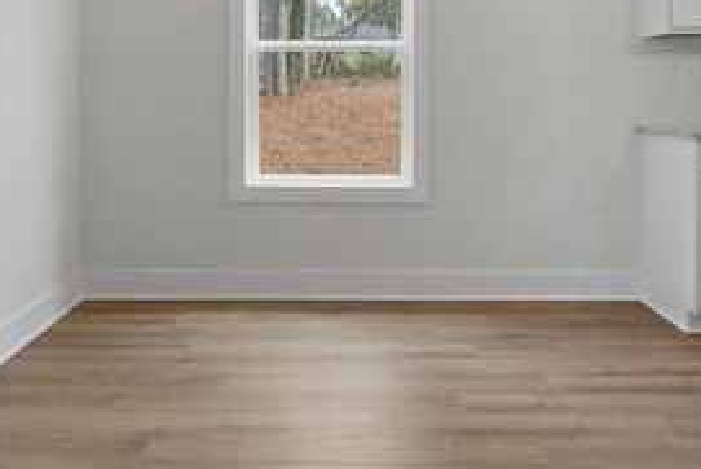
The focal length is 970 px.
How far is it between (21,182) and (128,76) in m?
1.06

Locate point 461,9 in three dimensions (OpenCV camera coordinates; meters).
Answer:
(0.58, -1.17, 4.94)

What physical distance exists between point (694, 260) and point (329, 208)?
1.81 meters

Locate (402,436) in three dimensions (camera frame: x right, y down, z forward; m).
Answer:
(0.16, 0.61, 3.08)

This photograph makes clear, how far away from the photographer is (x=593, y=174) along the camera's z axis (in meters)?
5.05

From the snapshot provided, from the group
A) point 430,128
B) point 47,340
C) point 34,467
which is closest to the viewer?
point 34,467

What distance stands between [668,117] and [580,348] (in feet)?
4.94

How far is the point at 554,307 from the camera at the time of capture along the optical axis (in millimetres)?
4975

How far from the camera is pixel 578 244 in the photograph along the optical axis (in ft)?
16.8

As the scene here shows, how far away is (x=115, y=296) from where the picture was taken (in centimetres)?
512

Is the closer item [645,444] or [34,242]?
[645,444]

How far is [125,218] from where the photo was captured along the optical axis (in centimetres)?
510

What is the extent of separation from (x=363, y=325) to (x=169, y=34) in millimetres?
1808

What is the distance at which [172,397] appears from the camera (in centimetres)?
346

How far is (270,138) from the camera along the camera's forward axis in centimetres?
515

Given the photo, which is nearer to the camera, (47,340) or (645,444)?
(645,444)

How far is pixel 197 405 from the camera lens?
337 centimetres

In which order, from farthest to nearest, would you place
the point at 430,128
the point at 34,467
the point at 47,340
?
the point at 430,128
the point at 47,340
the point at 34,467

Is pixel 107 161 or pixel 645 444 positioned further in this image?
pixel 107 161

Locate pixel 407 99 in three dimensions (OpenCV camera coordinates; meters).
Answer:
(0.30, -0.71, 5.06)

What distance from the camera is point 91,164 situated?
505 cm

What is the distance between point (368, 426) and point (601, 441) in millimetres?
716

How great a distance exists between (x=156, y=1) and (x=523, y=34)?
1923 mm
